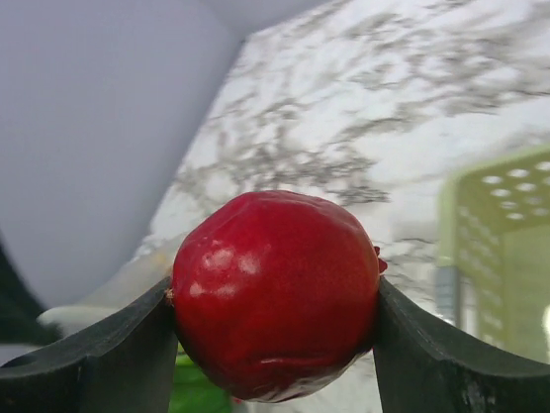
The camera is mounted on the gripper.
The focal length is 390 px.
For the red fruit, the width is 66 millimetres.
